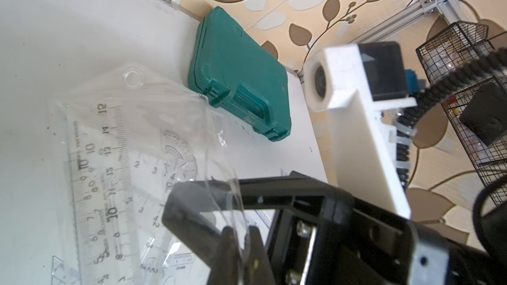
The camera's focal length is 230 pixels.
Looking at the picture, what's the actual width of the green case? Tell me briefly.
roughly 254 millimetres
